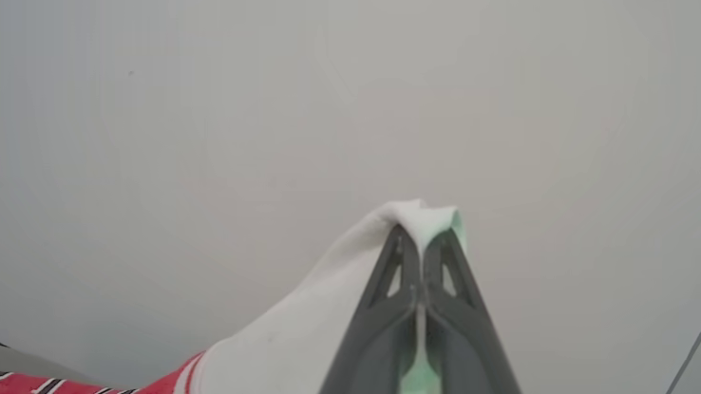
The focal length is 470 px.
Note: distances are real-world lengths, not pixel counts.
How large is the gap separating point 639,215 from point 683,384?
9.55 inches

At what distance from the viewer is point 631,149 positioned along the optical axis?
18.05 inches

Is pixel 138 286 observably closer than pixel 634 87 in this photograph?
No

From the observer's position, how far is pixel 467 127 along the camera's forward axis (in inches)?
19.76

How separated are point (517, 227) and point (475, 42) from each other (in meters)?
0.216

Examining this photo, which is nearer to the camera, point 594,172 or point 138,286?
point 594,172

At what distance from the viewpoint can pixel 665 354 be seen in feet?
1.756

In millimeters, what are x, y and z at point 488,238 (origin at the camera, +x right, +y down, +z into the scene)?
(163, 50, 544)

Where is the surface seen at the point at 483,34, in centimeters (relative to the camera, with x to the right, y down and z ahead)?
(13.7, -16.9, 46.3)

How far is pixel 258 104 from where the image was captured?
567mm

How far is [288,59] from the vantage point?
1.760 ft

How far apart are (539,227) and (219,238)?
1.350ft

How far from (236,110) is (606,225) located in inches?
17.68

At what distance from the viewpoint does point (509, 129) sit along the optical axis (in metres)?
0.489

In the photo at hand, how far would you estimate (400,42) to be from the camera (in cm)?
49.2

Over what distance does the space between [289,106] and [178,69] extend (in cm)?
14.6

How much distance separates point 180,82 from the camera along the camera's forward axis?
0.588 m

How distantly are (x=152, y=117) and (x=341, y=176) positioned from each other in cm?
25.0

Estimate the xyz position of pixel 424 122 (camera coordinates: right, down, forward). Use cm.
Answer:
(8.2, -8.3, 51.5)

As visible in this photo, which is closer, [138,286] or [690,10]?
[690,10]

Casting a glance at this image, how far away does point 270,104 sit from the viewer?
1.848 ft
